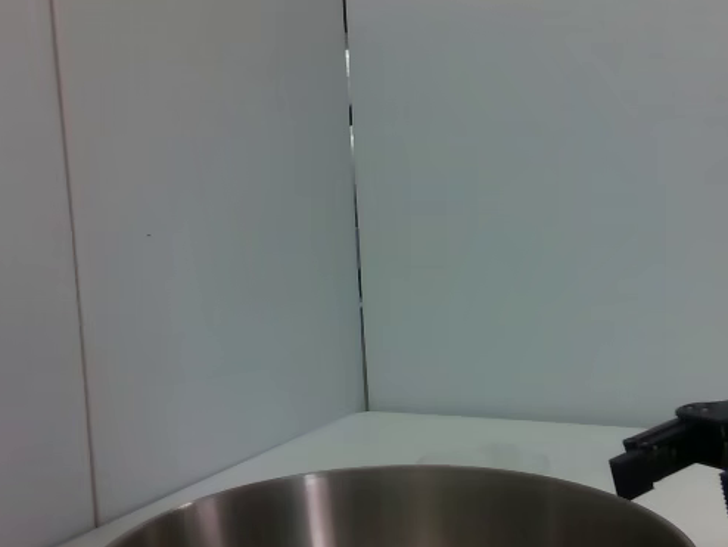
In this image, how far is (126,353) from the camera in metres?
0.67

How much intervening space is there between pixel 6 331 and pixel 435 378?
1.570ft

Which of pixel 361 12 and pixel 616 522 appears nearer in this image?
pixel 616 522

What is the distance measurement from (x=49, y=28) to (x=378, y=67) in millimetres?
396

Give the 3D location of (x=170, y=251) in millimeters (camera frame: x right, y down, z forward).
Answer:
(-154, -18, 713)

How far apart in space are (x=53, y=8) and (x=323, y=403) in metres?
0.46

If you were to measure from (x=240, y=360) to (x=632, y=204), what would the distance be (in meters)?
0.38

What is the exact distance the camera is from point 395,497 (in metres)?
0.42

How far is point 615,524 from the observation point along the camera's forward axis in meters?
0.37

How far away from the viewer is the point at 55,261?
613 millimetres

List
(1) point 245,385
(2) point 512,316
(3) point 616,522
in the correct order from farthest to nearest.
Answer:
(2) point 512,316 → (1) point 245,385 → (3) point 616,522

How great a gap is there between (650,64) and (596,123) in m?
0.07

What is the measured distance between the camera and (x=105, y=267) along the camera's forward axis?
65.3 centimetres

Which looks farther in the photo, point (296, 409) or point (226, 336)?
point (296, 409)

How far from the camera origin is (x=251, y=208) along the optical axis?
2.636 feet

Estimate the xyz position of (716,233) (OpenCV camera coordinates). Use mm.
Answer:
(306, -34, 794)

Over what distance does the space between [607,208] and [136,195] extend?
425 millimetres

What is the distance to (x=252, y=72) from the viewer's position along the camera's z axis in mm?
805

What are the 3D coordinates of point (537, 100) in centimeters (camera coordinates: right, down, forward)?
(16.2, -16.2, 85.5)

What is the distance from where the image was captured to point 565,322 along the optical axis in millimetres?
865

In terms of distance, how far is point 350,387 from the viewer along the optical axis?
0.95m

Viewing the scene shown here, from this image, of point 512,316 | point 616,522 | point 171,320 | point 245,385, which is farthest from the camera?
point 512,316
